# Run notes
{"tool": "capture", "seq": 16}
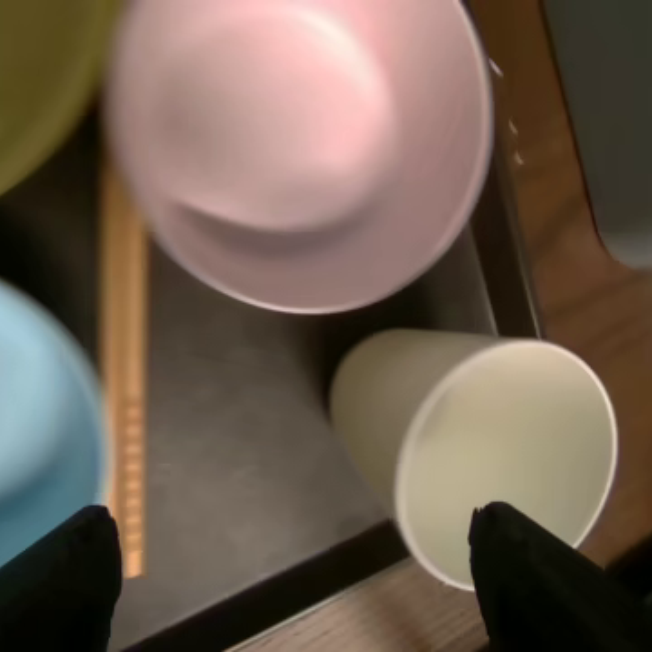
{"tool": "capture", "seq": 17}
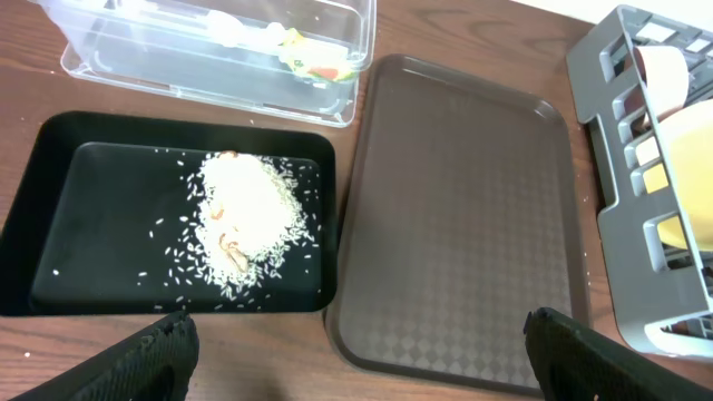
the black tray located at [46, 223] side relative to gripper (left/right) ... left
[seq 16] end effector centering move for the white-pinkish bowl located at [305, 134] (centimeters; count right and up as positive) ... (0.6, 4.0)
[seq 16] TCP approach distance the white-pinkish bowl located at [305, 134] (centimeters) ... 16.0
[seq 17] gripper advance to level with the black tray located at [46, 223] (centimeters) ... 20.9
